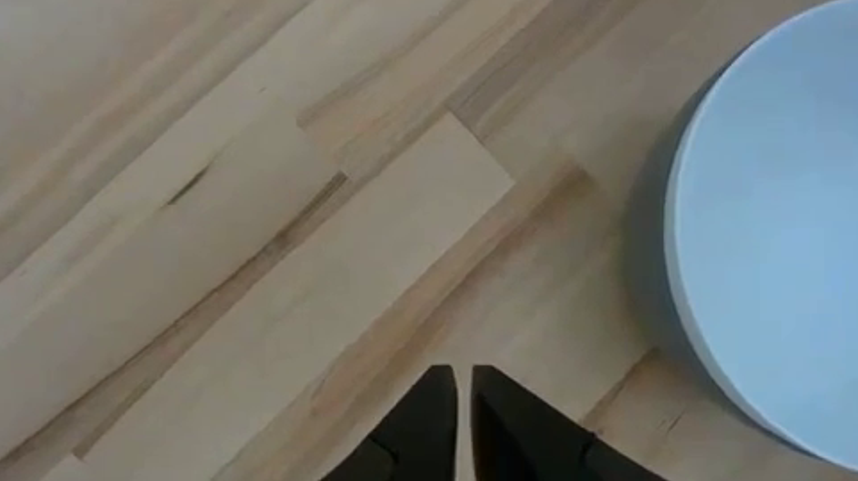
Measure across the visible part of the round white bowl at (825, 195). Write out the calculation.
Real span ~ 14.1 cm
Edge pixels: (822, 6), (822, 456)
Span in the image = 456 - 6 = 450 px
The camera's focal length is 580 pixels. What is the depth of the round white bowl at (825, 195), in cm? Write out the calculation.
Depth = focal length * real span / span in the image = 580 * 14.1 / 450 = 18.2 cm
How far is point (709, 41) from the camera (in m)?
0.253
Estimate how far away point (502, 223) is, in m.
0.243
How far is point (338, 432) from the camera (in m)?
0.235
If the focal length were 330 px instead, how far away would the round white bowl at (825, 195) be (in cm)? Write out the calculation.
Depth = focal length * real span / span in the image = 330 * 14.1 / 450 = 10.3 cm
